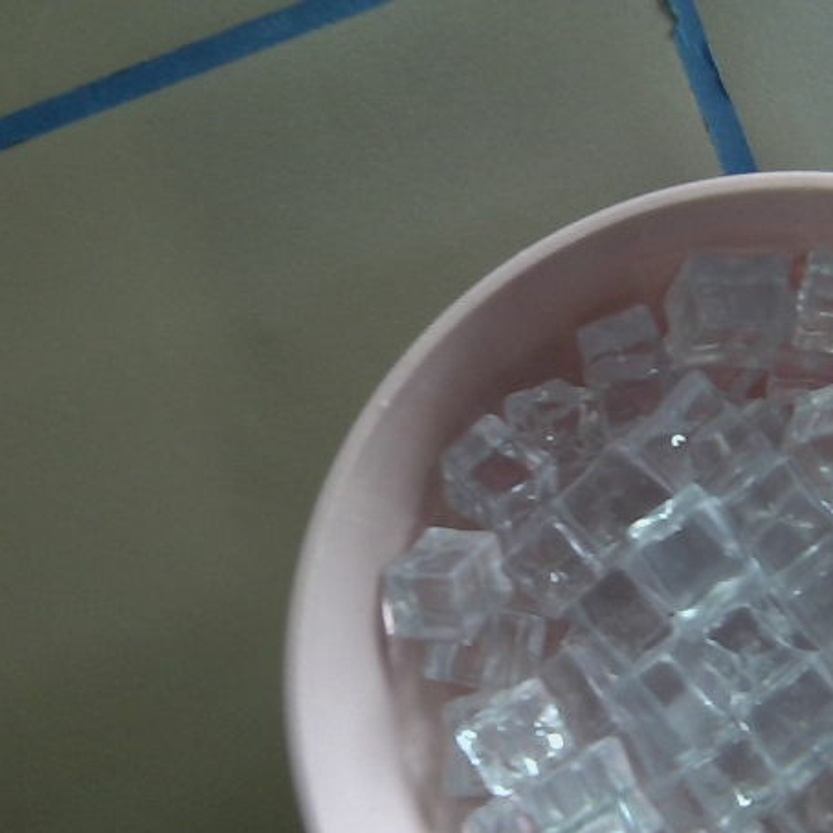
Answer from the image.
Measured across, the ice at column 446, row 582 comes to 3.0cm.
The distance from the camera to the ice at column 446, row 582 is 20.1cm.
